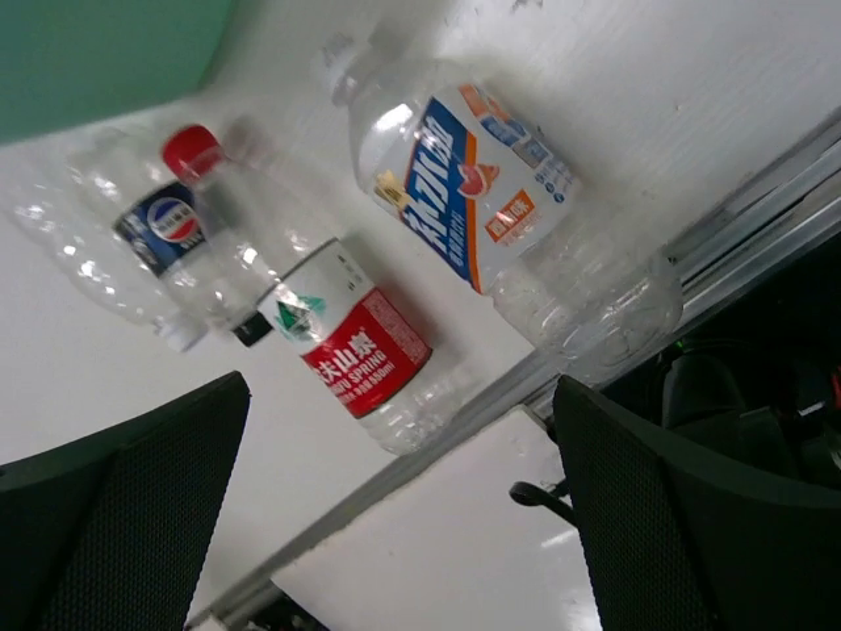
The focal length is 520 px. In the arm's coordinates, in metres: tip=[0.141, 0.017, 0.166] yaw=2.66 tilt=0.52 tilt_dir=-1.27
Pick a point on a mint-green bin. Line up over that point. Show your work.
Mint-green bin: pixel (80, 59)
Going straight down, the gripper lands at: (493, 255)
Error right in the image: about -0.208 m
Error up in the image: about 0.075 m
Image right, in the arm's axes = (cos(yaw), sin(yaw)) = (cos(2.66), sin(2.66)) = (-0.886, 0.463)
Image up, in the arm's axes = (-sin(yaw), cos(yaw)) = (-0.463, -0.886)
Move = error right * image right + error up * image up = -0.208 * (-0.886, 0.463) + 0.075 * (-0.463, -0.886) = (0.150, -0.163) m
New position = tip + move = (0.141, 0.017) + (0.150, -0.163) = (0.291, -0.146) m
Distance to move = sqrt(0.150^2 + (-0.163)^2) = 0.222 m
Lined up to begin with (within 0.02 m)? 0.222 >= 0.02, so no
